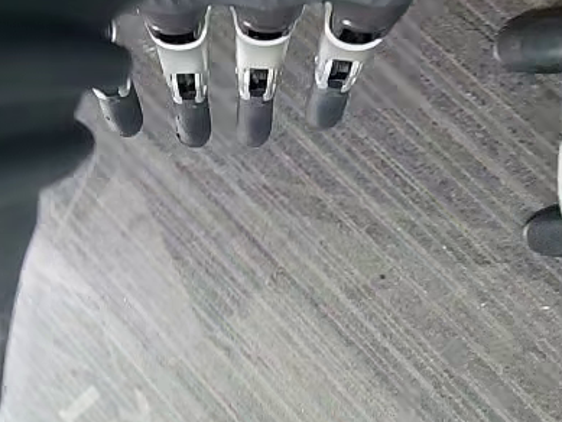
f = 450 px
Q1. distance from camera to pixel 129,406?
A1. 45.9 inches

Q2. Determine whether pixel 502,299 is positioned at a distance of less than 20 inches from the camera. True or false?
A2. false

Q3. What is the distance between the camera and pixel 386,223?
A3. 27.5 inches

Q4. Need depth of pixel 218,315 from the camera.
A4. 35.7 inches

